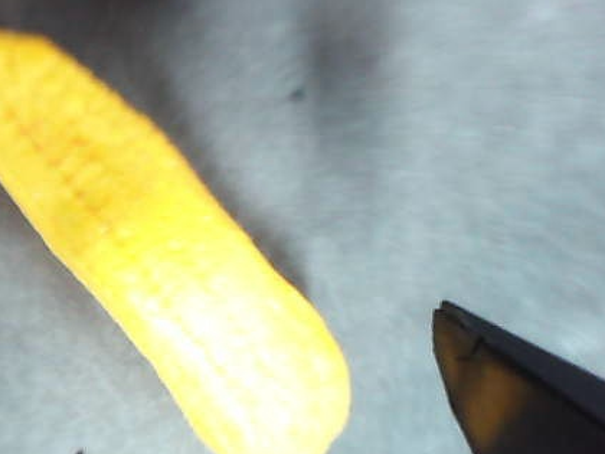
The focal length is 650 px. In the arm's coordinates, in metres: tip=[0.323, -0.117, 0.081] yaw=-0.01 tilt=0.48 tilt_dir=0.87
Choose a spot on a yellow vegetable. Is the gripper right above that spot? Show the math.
Yellow vegetable: at (248, 359)
Spot straight below the gripper: (184, 308)
Gap right in the image ≈ 0.015 m
Gap up in the image ≈ -0.014 m
Image right, in the arm's axes = (cos(yaw), sin(yaw)) = (cos(-0.01), sin(-0.01)) = (1.000, -0.010)
Image up, in the arm's axes = (-sin(yaw), cos(yaw)) = (0.010, 1.000)
Move = gap right · image right + gap up · image up = 0.015 · (1.000, -0.010) + (-0.014) · (0.010, 1.000) = (0.015, -0.014) m
New position = tip + move = (0.323, -0.117) + (0.015, -0.014) = (0.338, -0.131) m
Distance to move = √(0.015² + (-0.014)²) = 0.021 m
Lined up (within 0.02 m)? 0.021 ≥ 0.02, so no
